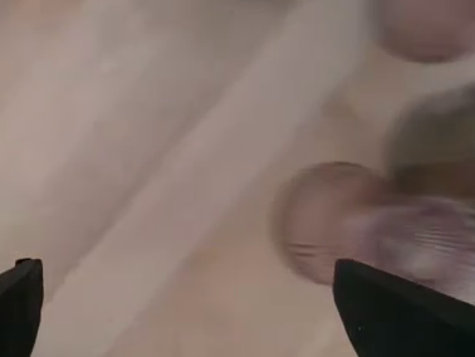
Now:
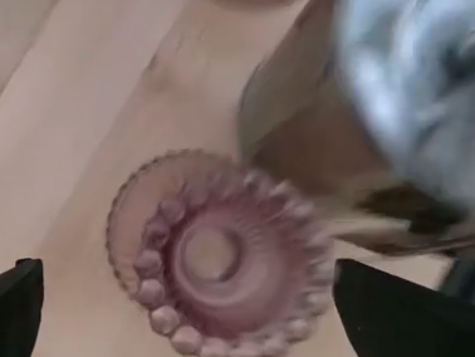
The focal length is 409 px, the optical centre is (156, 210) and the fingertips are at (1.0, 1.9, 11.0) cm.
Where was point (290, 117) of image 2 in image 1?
[457, 161]
